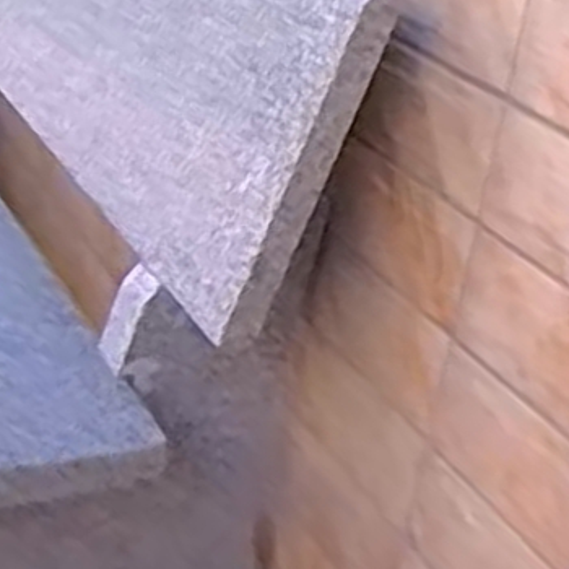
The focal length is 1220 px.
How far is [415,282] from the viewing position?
104.5cm

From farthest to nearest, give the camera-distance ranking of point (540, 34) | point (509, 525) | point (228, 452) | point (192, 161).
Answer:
1. point (228, 452)
2. point (192, 161)
3. point (509, 525)
4. point (540, 34)

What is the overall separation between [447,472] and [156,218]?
33.4 centimetres

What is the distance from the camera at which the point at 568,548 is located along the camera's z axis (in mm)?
912

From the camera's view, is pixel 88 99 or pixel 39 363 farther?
pixel 88 99

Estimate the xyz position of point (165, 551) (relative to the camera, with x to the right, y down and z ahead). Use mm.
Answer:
(-121, 266, 1240)

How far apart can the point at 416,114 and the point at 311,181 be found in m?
0.113

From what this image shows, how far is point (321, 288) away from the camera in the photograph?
46.52 inches

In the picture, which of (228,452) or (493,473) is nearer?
(493,473)

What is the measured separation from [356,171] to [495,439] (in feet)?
0.880

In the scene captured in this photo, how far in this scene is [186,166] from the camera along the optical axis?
1086 mm

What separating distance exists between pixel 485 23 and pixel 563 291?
0.210 m

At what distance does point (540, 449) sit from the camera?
91.9 cm

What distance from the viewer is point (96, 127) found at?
124.8cm

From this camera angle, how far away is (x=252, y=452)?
123.2 cm

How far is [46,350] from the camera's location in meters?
1.138

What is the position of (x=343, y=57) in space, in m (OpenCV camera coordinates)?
(0.046, -0.174, 0.931)

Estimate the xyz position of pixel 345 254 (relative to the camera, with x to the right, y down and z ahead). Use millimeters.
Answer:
(57, -29, 1166)

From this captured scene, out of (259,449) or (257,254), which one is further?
(259,449)

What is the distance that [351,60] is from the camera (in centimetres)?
93.3

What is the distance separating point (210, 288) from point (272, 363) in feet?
0.637

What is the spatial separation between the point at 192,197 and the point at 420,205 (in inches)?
7.69

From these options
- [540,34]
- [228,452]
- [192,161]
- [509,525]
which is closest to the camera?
[540,34]
